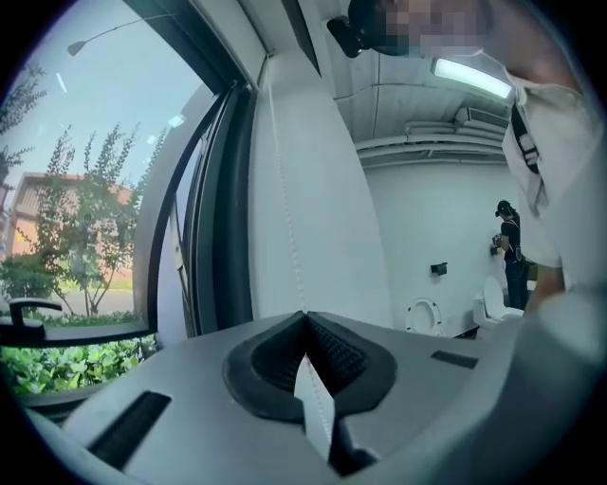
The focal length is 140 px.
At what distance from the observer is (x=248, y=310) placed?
0.228 meters

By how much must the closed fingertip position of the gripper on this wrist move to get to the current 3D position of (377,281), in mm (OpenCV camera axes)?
(100, 6, 79)

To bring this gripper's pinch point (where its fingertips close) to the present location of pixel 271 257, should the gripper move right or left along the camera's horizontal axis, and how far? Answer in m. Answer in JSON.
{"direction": "left", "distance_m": 0.064}

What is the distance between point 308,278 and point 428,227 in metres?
2.121

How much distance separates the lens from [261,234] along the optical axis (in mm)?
262

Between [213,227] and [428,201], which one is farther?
[428,201]

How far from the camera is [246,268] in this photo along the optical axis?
24.6 cm

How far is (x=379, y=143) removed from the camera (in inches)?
59.62

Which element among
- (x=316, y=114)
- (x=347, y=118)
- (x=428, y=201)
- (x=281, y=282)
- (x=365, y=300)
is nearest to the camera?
(x=365, y=300)

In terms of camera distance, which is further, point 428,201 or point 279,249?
point 428,201

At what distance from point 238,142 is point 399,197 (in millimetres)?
2095

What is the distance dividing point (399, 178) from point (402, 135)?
0.606 m

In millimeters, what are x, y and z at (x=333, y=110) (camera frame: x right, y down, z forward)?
(72, -317, 268)

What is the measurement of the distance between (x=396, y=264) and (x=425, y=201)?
1.033 meters

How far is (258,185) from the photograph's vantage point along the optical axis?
0.935ft

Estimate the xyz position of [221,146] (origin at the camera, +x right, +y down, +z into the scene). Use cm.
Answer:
(-18.3, -21.2, 25.8)

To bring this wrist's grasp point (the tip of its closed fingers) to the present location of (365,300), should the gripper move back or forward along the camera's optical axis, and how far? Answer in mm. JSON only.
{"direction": "forward", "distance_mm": 80}

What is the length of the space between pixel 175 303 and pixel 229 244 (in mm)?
199

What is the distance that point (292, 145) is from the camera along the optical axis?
27.9cm

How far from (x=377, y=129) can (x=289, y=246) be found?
224.0cm

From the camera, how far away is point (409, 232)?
5.218 ft

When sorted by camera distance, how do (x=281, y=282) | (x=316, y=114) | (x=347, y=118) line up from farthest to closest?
(x=347, y=118) → (x=316, y=114) → (x=281, y=282)

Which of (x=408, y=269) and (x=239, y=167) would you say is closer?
(x=239, y=167)

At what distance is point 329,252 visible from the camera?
21.8 cm

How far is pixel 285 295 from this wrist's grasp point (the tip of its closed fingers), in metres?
0.131

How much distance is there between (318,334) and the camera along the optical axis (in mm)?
89

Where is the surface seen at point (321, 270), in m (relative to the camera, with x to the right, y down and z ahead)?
(0.027, 0.046, 0.217)
